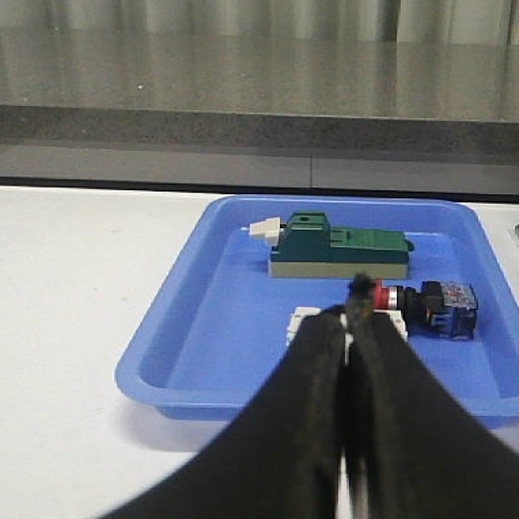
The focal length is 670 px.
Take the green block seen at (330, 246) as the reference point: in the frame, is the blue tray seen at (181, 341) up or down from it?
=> Down.
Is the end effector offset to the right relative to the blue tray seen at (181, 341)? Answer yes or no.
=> Yes.
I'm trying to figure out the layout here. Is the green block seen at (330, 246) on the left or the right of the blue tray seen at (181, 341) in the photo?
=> Right.
